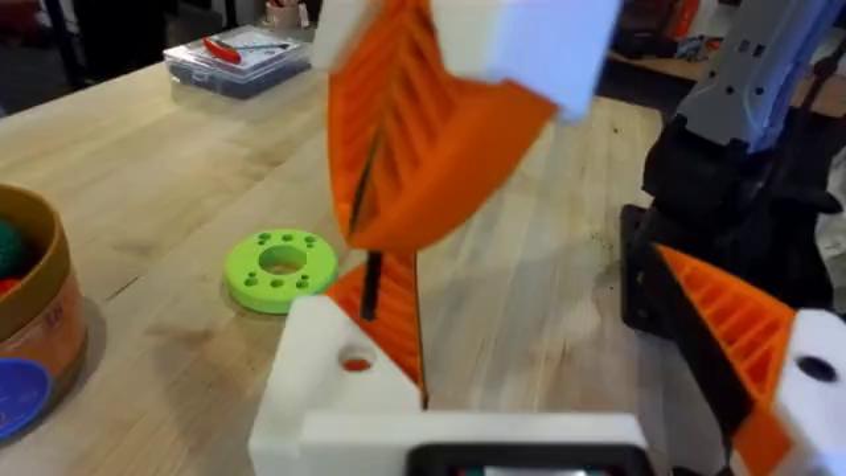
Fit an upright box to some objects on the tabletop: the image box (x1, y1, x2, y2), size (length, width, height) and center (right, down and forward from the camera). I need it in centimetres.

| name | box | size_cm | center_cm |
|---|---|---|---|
| lime green plastic disc | [225, 229, 338, 315] | [8.5, 8.1, 2.0] | [-11.6, 2.9, 39.0] |

